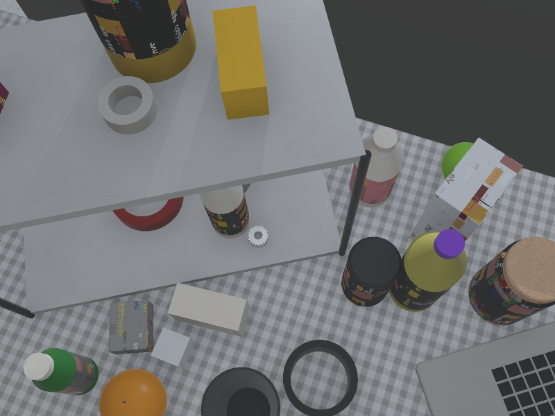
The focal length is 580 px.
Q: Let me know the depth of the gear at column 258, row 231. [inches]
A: 32.5 inches.
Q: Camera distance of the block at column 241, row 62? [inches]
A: 20.2 inches.
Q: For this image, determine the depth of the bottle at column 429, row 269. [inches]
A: 25.5 inches.
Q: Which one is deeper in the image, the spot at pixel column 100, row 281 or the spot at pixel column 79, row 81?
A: The spot at pixel column 100, row 281.
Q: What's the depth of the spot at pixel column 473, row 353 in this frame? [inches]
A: 30.3 inches.
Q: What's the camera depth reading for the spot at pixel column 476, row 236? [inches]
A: 32.9 inches.
